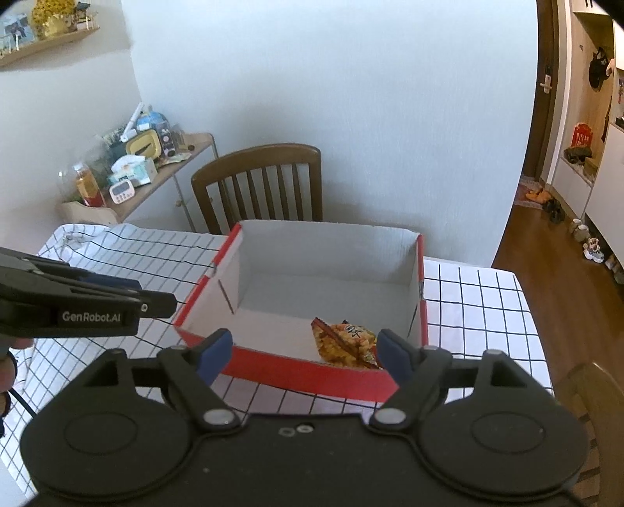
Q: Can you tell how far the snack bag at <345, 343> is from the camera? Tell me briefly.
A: It's roughly 32 cm from the lens.
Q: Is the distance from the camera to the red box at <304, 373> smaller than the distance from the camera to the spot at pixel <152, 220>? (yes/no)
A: Yes.
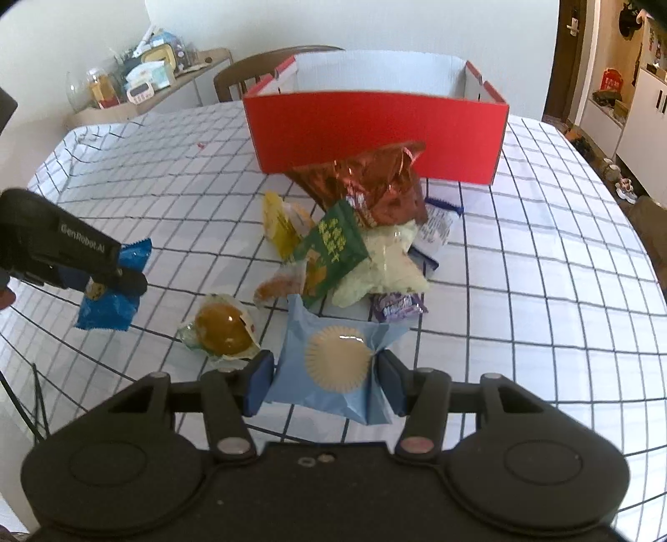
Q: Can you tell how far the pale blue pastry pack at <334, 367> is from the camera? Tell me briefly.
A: It's roughly 13 cm from the lens.
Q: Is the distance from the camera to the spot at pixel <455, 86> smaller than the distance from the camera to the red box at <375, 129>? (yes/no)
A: No.
